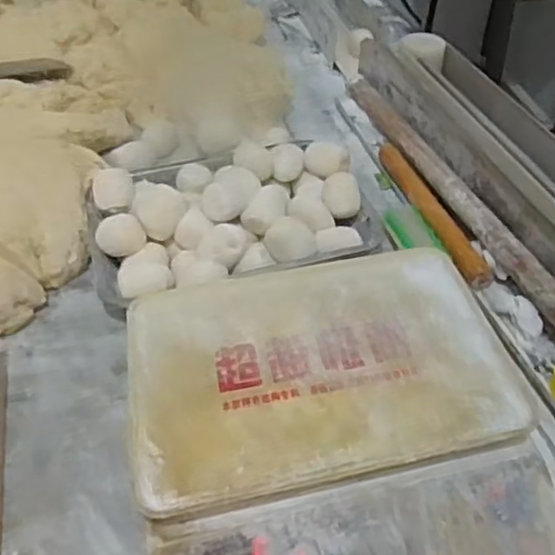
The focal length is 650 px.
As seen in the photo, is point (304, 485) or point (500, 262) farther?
point (500, 262)

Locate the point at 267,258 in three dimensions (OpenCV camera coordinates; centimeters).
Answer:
(-1.0, -2.4, 78.4)

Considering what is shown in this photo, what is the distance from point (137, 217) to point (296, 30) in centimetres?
80.0

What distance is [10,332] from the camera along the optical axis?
75.8 centimetres

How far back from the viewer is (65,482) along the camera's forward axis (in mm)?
639

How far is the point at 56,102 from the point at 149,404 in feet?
2.02

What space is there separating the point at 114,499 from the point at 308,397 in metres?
0.20

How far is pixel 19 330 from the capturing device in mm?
768

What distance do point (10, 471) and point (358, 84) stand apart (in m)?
0.80

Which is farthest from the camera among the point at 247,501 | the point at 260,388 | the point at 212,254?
the point at 212,254

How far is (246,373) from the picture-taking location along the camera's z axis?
0.60 meters

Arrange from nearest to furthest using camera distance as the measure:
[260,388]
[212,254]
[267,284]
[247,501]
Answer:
[247,501]
[260,388]
[267,284]
[212,254]

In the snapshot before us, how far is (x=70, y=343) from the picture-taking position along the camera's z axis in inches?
29.99

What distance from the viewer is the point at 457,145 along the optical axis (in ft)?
2.99

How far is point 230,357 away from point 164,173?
0.42 m

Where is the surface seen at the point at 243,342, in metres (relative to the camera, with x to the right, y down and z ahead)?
(-0.031, 0.059, 0.623)

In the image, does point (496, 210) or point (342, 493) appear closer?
point (342, 493)

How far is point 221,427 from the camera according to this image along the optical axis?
0.56 meters

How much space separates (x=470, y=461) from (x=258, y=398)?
183 millimetres

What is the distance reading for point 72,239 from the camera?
82.4cm

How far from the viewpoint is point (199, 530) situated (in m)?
0.52

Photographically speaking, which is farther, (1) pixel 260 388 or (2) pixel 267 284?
(2) pixel 267 284

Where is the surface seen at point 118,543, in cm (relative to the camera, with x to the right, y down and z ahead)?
(-13.4, 22.4, 59.5)
